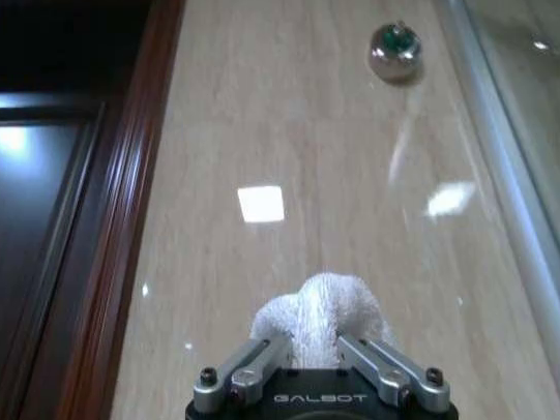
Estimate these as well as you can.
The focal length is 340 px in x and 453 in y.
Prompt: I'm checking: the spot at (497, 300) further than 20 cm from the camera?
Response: Yes

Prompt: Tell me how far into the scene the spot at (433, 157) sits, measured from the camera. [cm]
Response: 45.3

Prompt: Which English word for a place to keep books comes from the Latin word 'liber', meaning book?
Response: Library

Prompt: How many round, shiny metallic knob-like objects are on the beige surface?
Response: There is one round, shiny metallic knob-like object.

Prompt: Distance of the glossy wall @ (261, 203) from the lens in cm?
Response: 44.2

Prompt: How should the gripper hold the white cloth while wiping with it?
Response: Hold the cloth firmly so it doesn't slip, and keep it between the hard jaws and the surface to avoid scratches.

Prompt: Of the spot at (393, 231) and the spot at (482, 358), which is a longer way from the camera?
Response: spot at (393, 231)

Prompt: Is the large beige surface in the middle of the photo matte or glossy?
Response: Glossy

